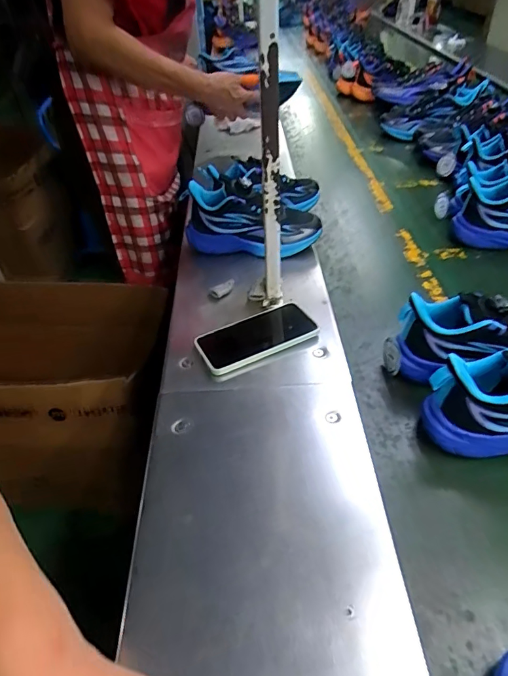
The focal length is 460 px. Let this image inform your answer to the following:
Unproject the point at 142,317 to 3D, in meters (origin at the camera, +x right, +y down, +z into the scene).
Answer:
(-0.287, -0.053, 1.174)

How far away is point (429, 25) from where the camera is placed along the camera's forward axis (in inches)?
90.47

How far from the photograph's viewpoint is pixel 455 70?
1284 mm

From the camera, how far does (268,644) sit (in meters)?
0.36

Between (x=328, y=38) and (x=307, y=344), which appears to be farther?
(x=328, y=38)

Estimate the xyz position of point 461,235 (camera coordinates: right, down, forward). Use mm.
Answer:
(373, -186, 824)

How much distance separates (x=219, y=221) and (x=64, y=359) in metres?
0.73

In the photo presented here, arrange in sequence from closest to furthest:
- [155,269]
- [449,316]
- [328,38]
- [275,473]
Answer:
[275,473]
[449,316]
[155,269]
[328,38]

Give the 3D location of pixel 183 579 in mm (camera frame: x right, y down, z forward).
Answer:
(-61, 209, 395)

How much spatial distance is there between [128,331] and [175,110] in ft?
1.80

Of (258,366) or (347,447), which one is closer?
(347,447)

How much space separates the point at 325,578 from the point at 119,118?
905 millimetres

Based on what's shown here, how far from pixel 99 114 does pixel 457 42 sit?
1.81 metres

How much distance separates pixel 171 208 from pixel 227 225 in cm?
38.3

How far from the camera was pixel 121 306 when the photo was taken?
1.16 metres

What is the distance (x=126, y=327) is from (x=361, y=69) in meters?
1.11

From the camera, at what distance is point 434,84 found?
1.27 meters

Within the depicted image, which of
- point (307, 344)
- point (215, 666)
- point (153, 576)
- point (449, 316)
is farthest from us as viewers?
point (307, 344)

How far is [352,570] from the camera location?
39.8 centimetres

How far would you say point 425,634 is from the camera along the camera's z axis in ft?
1.22

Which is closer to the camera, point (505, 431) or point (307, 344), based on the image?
point (505, 431)

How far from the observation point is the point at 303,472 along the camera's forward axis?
469 millimetres

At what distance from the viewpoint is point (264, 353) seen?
597 mm
